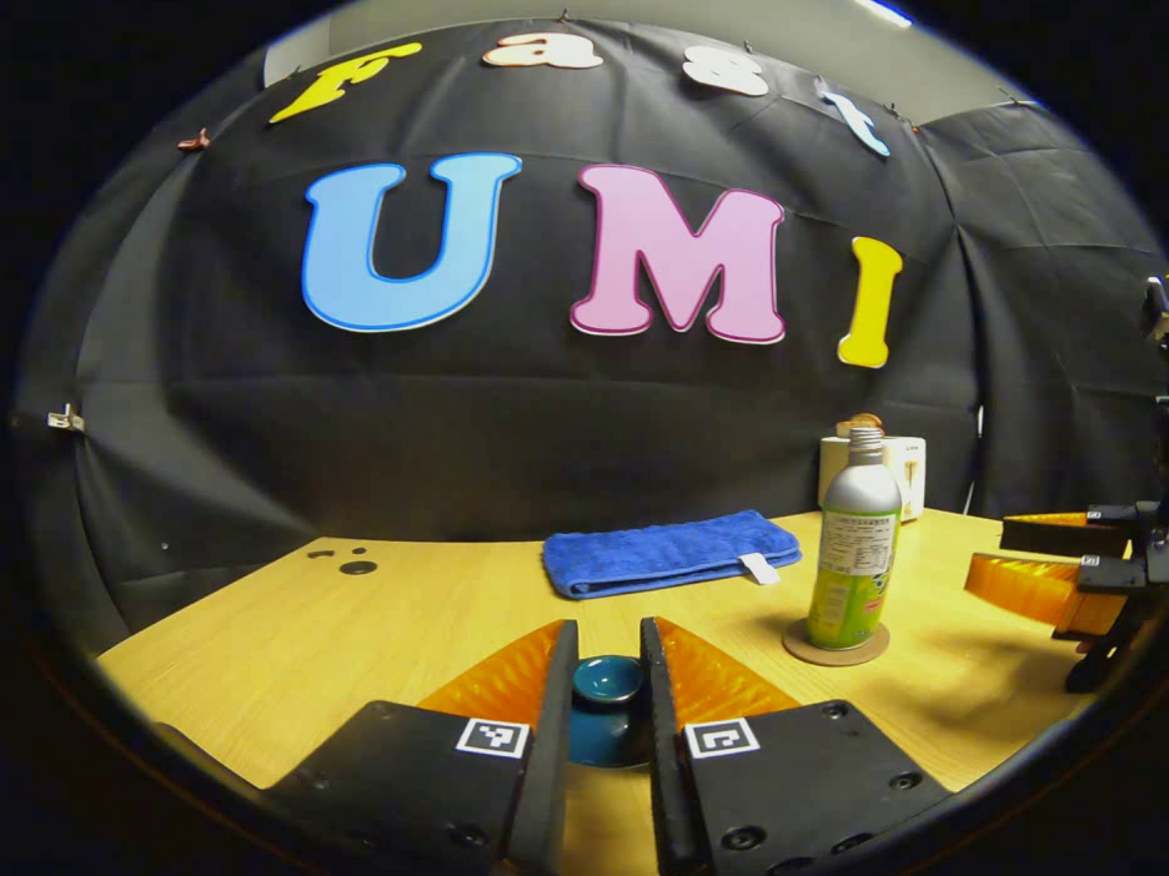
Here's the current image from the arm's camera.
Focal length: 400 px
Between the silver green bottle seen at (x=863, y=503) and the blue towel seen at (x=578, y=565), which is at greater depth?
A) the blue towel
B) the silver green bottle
A

